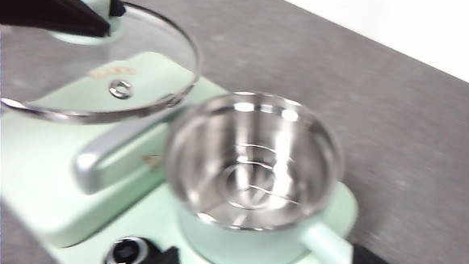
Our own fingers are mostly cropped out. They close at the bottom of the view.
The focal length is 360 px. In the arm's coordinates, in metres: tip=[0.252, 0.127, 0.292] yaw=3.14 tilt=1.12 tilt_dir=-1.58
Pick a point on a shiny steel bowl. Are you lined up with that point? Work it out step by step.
Shiny steel bowl: at (254, 167)
Where the gripper would land if lowered vertically: below the image
Error right in the image ~ -0.006 m
Error up in the image ~ 0.199 m
Image right, in the arm's axes = (cos(yaw), sin(yaw)) = (cos(3.14), sin(3.14)) = (-1.000, 0.002)
Image up, in the arm's axes = (-sin(yaw), cos(yaw)) = (-0.002, -1.000)
Move = error right * image right + error up * image up = -0.006 * (-1.000, 0.002) + 0.199 * (-0.002, -1.000) = (0.006, -0.199) m
New position = tip + move = (0.252, 0.127) + (0.006, -0.199) = (0.258, -0.072) m
Length of the move = sqrt(0.006**2 + (-0.199)**2) = 0.199 m
Lined up (within 0.02 m)? 0.199 >= 0.02, so no
